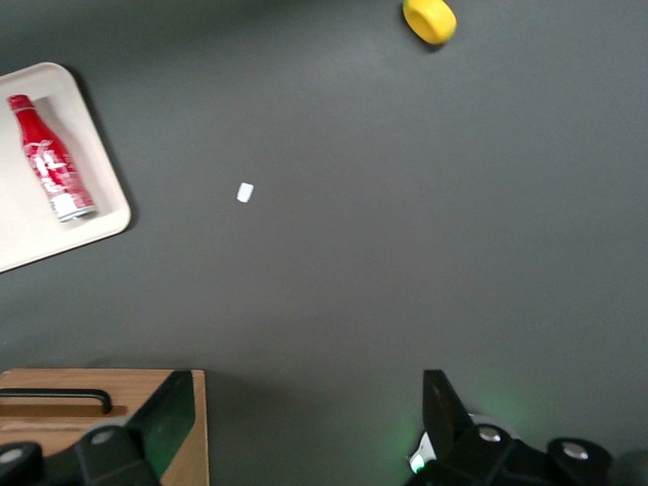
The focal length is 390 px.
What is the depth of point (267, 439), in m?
0.700
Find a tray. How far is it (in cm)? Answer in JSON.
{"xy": [32, 235], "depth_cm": 62.1}
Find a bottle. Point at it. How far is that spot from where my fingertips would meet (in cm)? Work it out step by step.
Where the fingertips would meet: at (304, 377), depth ≈ 15.5 cm
Bottle: at (48, 156), depth ≈ 56.9 cm
Ahead = object depth - fingertip depth = 56.9 - 15.5 = 41.4 cm
Right of the fingertips ≈ -40.3 cm
Down from the fingertips ≈ -18.2 cm
Straight-line distance = √(ahead² + right² + down²) = √(41.4² + (-40.3)² + (-18.2)²) = 60.6 cm
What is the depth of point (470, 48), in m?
0.589
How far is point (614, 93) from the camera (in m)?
0.603
